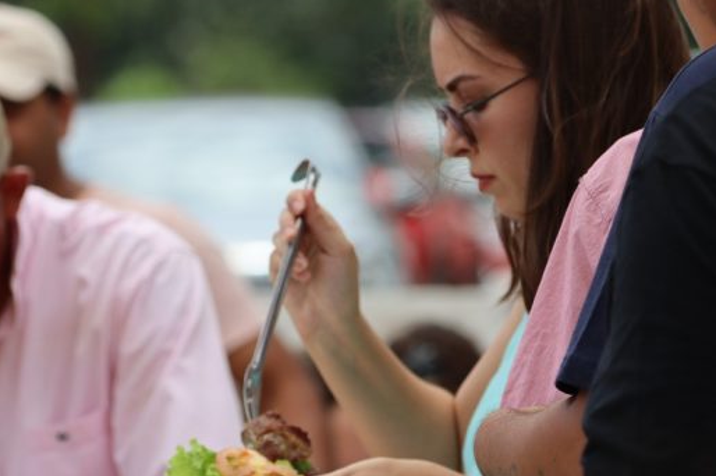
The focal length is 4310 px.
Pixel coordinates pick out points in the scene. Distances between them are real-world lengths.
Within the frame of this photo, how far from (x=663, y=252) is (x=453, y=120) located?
241 cm

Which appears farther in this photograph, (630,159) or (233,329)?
(233,329)

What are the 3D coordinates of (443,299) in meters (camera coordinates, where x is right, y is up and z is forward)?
(0.38, -0.27, 19.01)

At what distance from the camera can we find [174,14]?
2744 inches

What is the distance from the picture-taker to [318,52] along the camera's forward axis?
71062 mm

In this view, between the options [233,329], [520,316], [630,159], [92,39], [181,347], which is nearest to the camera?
[630,159]

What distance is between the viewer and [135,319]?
8626 mm

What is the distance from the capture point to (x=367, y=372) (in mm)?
7509

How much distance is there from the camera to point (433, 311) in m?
18.4

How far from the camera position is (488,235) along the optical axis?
27.5 m

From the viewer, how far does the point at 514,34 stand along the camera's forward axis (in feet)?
21.1

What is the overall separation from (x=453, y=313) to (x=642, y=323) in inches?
572

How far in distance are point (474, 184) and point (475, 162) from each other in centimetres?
65

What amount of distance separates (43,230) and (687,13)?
3677mm

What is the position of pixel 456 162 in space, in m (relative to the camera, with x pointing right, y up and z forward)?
(0.17, 0.13, 7.31)

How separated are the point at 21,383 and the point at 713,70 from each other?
3.42 metres

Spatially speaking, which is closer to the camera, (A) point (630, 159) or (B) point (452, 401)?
(A) point (630, 159)

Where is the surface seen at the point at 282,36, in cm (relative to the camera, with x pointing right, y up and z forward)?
(-124, 329, 7051)

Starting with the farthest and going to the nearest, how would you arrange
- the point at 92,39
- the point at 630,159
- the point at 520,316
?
the point at 92,39 > the point at 520,316 > the point at 630,159

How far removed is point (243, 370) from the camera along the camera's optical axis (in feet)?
34.5

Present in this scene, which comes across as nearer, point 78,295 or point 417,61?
point 417,61

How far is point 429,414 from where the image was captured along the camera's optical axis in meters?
7.59

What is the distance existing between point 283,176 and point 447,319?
2.92m
